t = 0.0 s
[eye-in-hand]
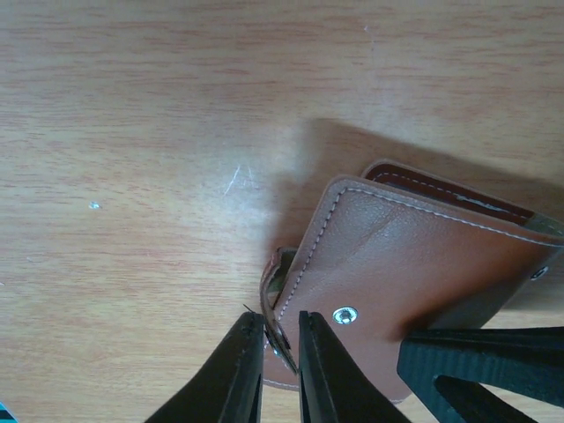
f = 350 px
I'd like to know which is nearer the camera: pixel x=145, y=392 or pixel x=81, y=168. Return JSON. {"estimate": "pixel x=81, y=168"}
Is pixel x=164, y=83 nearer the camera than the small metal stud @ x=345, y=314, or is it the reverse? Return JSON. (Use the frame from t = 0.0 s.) {"estimate": "pixel x=164, y=83"}
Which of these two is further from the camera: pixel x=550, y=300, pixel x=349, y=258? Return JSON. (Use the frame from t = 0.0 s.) {"estimate": "pixel x=550, y=300"}
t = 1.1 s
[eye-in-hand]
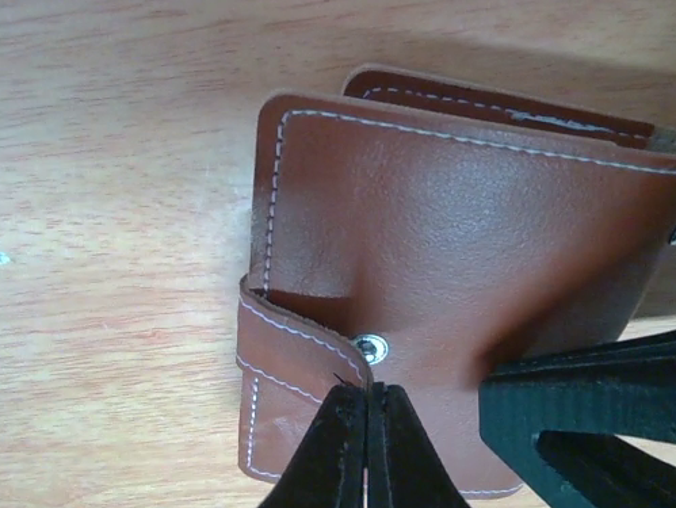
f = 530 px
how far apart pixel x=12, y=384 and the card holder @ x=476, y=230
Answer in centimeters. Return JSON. {"estimate_cm": 12.8}
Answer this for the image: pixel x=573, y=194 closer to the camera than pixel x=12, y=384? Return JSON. {"estimate": true}
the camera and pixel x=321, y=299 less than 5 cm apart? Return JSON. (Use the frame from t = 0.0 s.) {"estimate": false}
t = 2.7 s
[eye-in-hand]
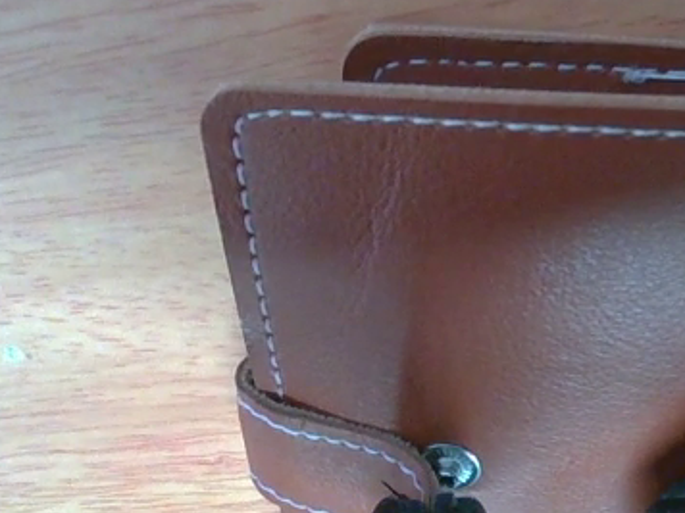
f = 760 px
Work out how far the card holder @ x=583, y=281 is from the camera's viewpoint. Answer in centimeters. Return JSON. {"estimate_cm": 8.5}
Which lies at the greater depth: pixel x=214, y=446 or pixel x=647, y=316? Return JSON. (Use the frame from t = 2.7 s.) {"estimate": "pixel x=214, y=446"}
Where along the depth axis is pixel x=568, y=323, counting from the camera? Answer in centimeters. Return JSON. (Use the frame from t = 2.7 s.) {"estimate_cm": 8.8}
